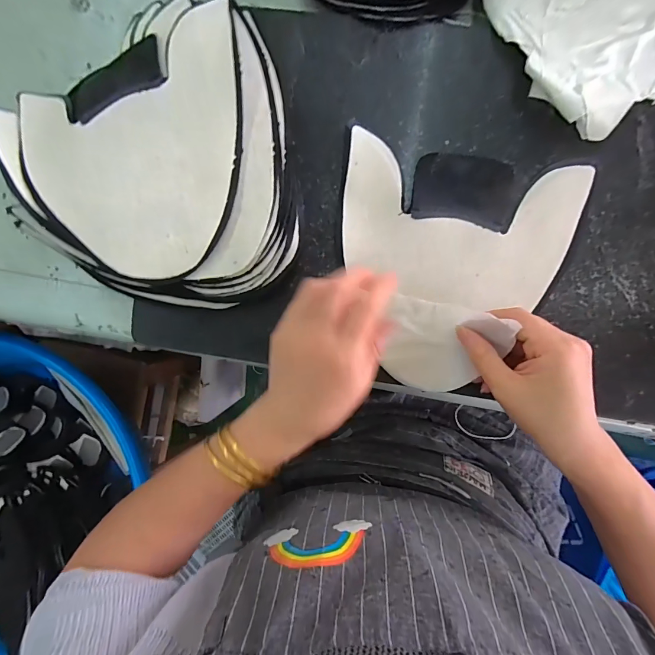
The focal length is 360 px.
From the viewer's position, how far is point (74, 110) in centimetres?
28.6

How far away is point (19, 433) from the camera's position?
1.771 ft

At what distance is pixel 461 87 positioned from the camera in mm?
304

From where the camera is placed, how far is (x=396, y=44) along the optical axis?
0.304 meters

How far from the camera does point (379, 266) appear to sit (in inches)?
11.97

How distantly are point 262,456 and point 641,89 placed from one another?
0.395m

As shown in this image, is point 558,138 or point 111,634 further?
point 558,138

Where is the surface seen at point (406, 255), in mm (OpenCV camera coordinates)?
(66, -60, 303)

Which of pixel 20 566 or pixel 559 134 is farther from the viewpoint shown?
pixel 20 566

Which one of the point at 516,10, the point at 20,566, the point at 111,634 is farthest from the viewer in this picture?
the point at 20,566

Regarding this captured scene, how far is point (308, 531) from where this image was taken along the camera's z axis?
0.219 meters

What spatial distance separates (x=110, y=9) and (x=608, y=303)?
0.524 meters

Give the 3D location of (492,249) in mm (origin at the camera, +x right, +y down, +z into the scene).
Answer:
(136, -64, 299)

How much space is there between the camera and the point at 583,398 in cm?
23.9

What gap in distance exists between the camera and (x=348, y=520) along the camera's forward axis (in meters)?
0.226

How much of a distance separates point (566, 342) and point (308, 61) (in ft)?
0.986

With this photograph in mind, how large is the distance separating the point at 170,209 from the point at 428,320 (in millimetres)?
222

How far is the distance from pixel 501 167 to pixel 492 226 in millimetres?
48

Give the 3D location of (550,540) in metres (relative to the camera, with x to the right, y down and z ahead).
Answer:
(0.240, 0.230, 0.380)

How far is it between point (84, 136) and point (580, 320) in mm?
426

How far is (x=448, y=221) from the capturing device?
0.298 metres

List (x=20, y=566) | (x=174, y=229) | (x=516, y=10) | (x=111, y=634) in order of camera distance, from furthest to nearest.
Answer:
(x=20, y=566)
(x=516, y=10)
(x=174, y=229)
(x=111, y=634)
